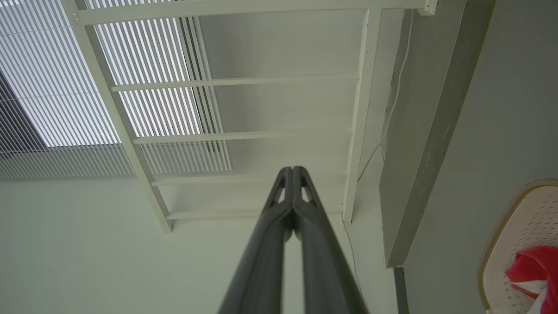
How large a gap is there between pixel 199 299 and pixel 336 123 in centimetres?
101.6

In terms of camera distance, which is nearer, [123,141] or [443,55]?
[443,55]

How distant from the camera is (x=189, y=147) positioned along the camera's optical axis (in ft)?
3.418

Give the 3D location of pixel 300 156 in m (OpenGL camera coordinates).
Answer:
(0.107, 0.001, -1.126)

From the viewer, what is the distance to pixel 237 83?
0.730 m

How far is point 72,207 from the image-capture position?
1205 mm

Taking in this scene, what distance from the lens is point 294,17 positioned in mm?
834

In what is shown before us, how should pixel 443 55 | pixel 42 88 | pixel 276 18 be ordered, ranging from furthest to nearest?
1. pixel 42 88
2. pixel 276 18
3. pixel 443 55

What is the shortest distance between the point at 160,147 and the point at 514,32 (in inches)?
47.95

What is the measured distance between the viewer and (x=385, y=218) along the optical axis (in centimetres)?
101.7

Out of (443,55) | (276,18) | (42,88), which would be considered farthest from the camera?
(42,88)

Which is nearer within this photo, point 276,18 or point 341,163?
point 276,18

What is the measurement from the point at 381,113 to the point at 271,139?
51.5 centimetres

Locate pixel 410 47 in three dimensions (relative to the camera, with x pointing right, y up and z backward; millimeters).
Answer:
(440, 368, -735)

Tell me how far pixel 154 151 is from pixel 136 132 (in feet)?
0.377

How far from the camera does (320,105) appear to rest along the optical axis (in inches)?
40.11

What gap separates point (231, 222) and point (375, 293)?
72.8cm

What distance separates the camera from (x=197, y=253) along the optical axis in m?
1.089

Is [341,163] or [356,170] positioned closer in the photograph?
[356,170]

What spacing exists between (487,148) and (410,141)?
0.791ft

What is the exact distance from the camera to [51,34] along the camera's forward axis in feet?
2.937

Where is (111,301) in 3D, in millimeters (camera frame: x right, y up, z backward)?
(-774, -667, -1034)

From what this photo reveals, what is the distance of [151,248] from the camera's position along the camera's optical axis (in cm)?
111.0
